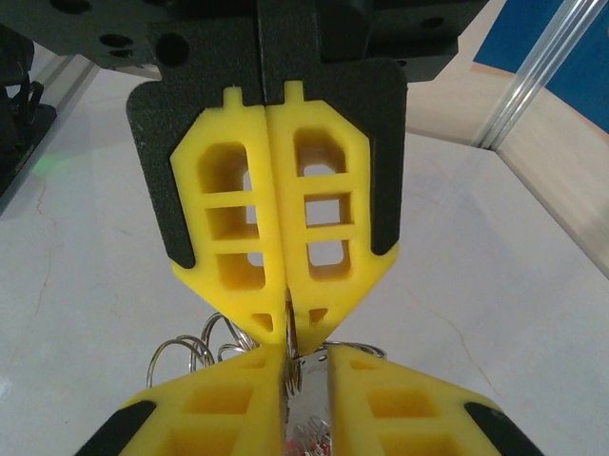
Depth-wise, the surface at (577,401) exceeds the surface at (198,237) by 10.2 inches.
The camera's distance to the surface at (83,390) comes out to 9.2 inches.
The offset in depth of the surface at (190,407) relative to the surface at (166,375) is -7.5 inches.
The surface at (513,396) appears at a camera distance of 12.7 inches.
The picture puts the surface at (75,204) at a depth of 13.4 inches.
